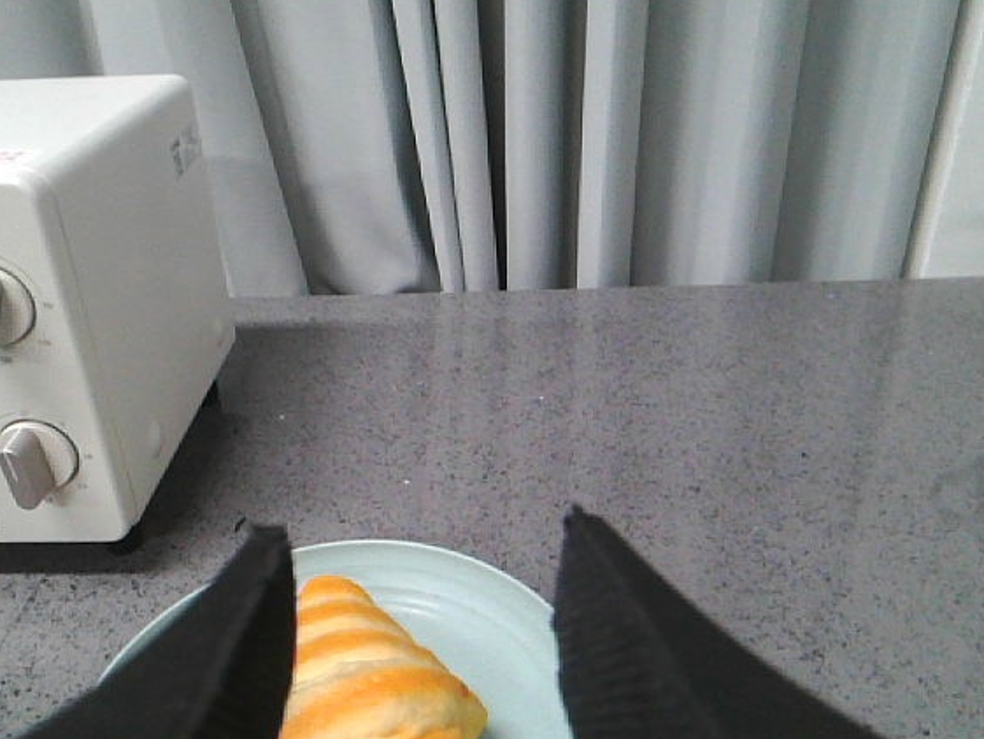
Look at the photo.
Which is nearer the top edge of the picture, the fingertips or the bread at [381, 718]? the fingertips
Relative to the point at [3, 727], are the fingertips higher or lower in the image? higher
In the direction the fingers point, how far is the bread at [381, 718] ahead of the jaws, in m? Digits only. 0.132
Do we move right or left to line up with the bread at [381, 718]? left
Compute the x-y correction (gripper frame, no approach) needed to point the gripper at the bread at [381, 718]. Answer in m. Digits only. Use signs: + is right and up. [-0.016, -0.149]
